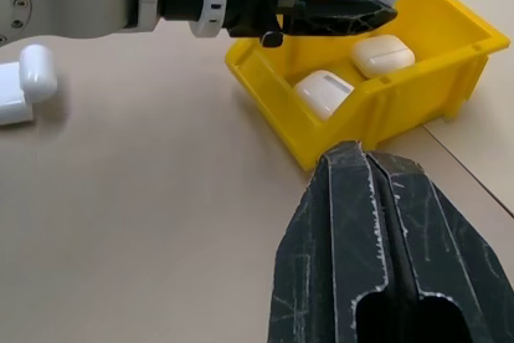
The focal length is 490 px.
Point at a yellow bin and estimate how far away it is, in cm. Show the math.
Position in the image: (425, 98)
Endpoints: (262, 112), (485, 22)
Apparent span = √((485 − 262)² + (112 − 22)²) = 240 px
Actual span ≈ 17.6 cm
Depth = focal length × actual span ÷ apparent span = 490 × 17.6 ÷ 240 = 35.9 cm
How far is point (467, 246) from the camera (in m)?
0.066
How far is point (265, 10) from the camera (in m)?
0.277
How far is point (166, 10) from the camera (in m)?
0.267
